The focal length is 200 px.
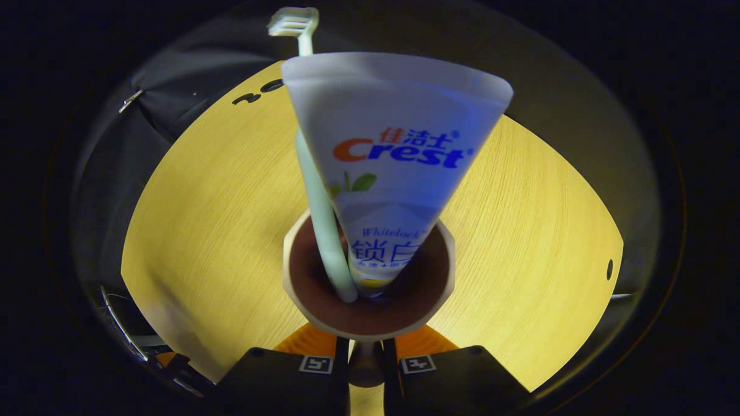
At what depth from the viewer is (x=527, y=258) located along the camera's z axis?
0.18 m

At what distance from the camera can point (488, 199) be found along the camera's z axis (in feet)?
0.66

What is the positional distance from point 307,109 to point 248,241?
0.669 ft

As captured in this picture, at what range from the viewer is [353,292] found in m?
0.10

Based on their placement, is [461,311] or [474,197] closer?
[461,311]

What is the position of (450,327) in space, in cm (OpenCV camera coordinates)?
(8.6, 13.8, 15.7)

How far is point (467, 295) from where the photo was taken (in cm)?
16.8

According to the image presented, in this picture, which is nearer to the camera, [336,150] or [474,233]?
[336,150]

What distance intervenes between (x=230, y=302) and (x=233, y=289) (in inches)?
0.87

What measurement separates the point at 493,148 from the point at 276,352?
1.049ft

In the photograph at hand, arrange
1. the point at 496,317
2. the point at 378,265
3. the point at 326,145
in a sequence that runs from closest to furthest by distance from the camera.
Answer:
the point at 326,145
the point at 378,265
the point at 496,317

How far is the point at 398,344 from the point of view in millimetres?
76

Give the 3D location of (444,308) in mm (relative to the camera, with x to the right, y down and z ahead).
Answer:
(77, 113, 165)

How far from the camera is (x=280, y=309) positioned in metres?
0.17

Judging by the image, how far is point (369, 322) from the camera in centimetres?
8.8

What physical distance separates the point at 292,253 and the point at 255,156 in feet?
0.68

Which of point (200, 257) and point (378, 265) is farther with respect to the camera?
point (200, 257)

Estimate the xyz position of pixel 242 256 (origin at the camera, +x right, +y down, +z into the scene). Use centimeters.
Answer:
(-14.3, 6.0, 18.2)

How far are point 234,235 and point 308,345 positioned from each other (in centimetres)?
17.7

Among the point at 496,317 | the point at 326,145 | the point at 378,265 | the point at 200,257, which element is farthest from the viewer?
the point at 200,257

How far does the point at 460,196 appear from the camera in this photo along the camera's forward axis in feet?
0.66

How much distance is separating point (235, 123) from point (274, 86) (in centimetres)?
11.6

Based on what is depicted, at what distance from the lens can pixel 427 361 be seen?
0.06 m
